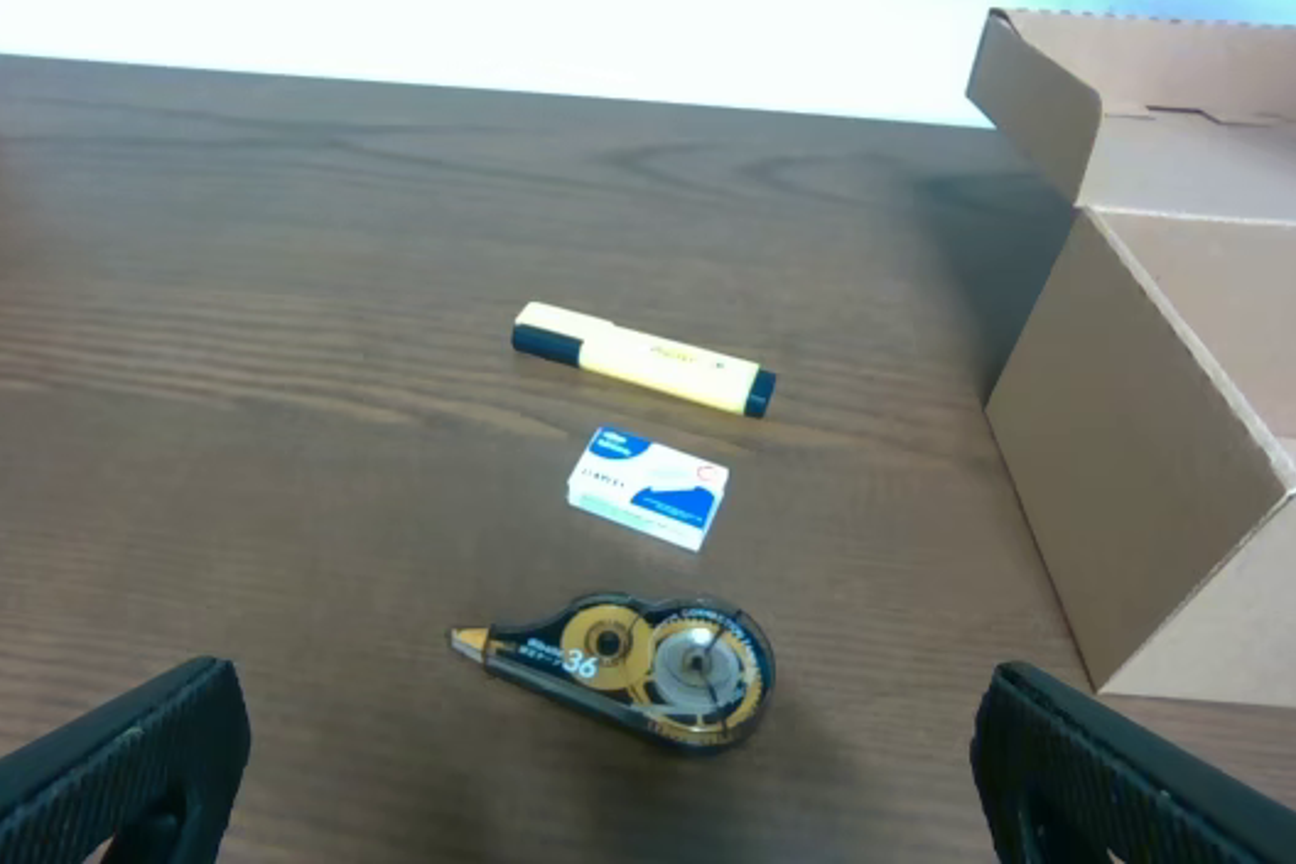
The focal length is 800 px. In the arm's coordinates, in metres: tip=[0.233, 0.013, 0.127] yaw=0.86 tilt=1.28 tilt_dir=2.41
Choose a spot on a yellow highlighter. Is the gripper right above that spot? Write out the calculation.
Yellow highlighter: pixel (580, 339)
Going straight down, the gripper lands: below the image
Offset right in the image: about -0.004 m
Offset up in the image: about 0.233 m
Image right, in the arm's axes = (cos(yaw), sin(yaw)) = (cos(0.86), sin(0.86)) = (0.652, 0.758)
Image up, in the arm's axes = (-sin(yaw), cos(yaw)) = (-0.758, 0.652)
Move = offset right * image right + offset up * image up = -0.004 * (0.652, 0.758) + 0.233 * (-0.758, 0.652) = (-0.179, 0.149) m
Goal = tip + move = (0.233, 0.013) + (-0.179, 0.149) = (0.054, 0.162) m
Length of the move = sqrt((-0.179)^2 + 0.149^2) = 0.233 m
Lined up (within 0.02 m)? 0.233 >= 0.02, so no
